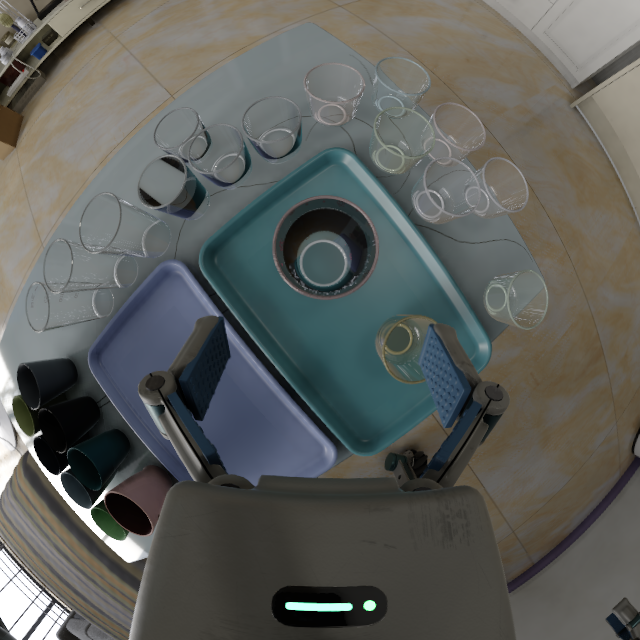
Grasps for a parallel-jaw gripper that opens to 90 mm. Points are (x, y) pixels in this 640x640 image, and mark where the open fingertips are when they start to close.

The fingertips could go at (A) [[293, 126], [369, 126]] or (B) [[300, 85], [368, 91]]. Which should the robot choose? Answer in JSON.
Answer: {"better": "B", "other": "slips"}

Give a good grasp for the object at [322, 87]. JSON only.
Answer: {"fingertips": [[296, 95], [370, 100]]}

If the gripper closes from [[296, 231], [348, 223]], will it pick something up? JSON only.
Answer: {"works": false, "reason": "too_narrow"}

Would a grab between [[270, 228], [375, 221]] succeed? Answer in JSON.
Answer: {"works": true}

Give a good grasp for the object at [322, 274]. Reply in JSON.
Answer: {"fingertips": [[272, 272], [378, 273]]}

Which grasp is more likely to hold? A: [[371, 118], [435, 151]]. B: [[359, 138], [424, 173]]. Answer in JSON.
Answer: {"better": "A", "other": "blocked"}

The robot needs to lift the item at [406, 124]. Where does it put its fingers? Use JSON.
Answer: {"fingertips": [[368, 122], [433, 158]]}

